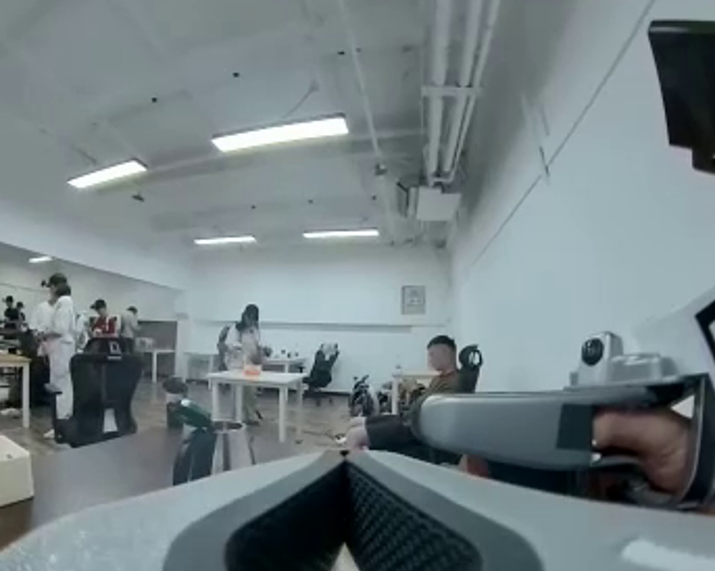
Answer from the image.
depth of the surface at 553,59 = 137 cm
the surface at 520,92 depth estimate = 192 cm
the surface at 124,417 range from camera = 173 cm
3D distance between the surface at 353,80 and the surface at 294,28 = 77 cm
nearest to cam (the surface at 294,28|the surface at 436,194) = The surface at 294,28
